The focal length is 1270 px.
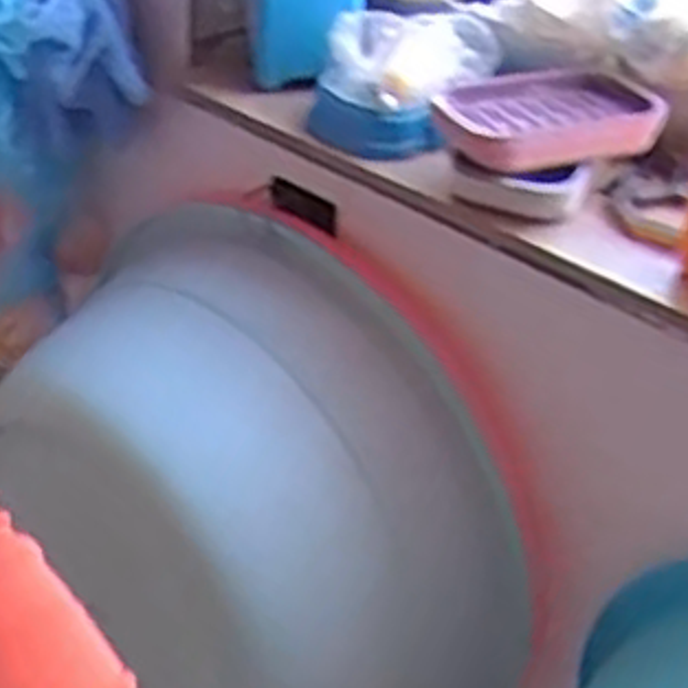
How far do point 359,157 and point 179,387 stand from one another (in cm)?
17.9

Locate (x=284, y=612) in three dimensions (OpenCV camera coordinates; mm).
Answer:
(-36, 159, 763)

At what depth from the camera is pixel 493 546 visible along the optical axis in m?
0.723

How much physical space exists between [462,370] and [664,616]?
0.605 feet

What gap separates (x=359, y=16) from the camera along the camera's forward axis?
758 millimetres

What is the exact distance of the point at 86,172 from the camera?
3.027ft

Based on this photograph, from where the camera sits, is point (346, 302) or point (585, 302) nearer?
point (585, 302)

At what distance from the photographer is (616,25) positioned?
0.708 m

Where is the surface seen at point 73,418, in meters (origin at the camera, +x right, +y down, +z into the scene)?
(-0.168, 0.047, 0.784)

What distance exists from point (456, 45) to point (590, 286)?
0.183 meters

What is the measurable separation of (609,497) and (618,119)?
22.2cm

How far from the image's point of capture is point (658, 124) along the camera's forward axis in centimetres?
69.1

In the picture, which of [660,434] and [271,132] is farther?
[271,132]

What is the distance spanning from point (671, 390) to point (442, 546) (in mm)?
153

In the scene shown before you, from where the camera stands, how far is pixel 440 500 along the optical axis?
73.0cm

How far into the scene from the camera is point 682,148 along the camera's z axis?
0.715 metres

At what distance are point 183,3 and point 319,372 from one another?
0.858 feet

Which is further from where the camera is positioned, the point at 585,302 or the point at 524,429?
the point at 524,429

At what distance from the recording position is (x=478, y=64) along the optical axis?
753mm

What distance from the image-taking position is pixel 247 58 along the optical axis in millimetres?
817

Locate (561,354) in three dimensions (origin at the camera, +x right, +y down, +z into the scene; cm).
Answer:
(12.3, 0.6, 73.3)
